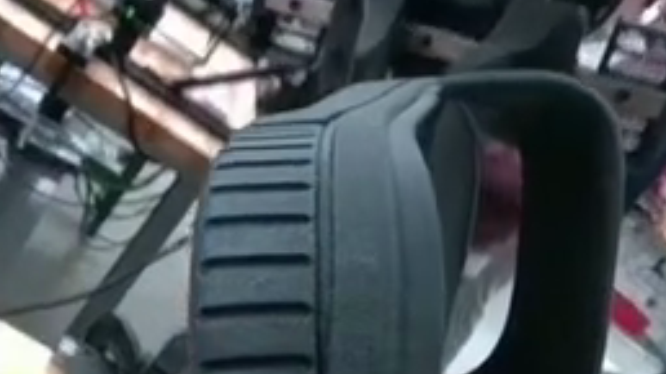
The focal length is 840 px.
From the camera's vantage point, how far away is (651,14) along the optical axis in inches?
15.75

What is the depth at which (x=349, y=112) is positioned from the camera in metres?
0.10

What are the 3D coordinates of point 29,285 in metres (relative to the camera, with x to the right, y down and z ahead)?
(-0.857, 0.274, 2.260)

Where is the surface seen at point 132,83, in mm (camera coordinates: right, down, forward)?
(-409, -209, 1688)

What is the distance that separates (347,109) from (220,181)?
0.02 meters

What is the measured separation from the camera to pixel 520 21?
1.125ft

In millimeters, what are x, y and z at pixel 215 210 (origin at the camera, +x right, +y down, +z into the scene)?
(-13, 3, 89)

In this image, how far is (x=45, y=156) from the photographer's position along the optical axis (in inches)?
105.91

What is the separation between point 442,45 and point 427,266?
0.955ft

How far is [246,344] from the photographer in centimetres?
8.2

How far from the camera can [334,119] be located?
9.9 cm

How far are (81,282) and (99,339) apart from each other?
1763 mm

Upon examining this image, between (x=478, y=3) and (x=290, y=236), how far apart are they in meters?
0.29

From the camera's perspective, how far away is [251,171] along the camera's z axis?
9.3 cm

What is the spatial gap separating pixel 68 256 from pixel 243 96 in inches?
37.20

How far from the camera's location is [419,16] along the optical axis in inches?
14.55

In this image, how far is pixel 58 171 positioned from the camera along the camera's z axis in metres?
2.77
